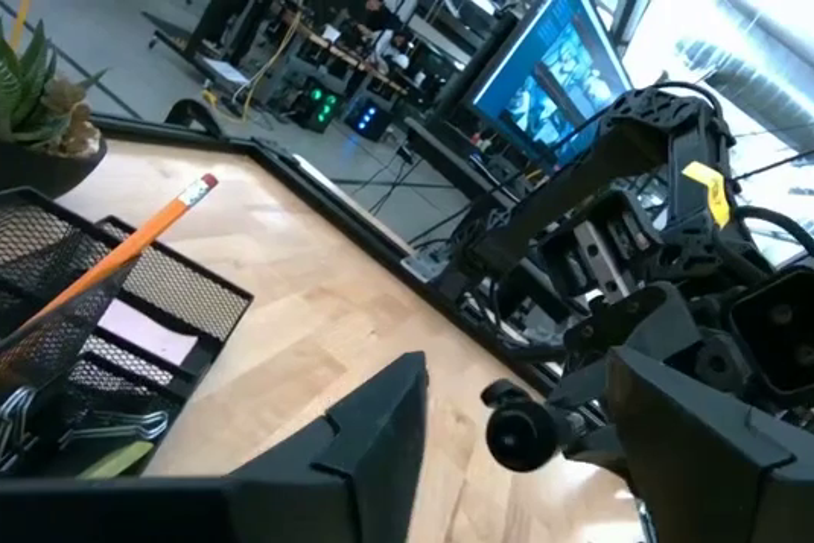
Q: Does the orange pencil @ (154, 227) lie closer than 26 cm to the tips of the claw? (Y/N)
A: Y
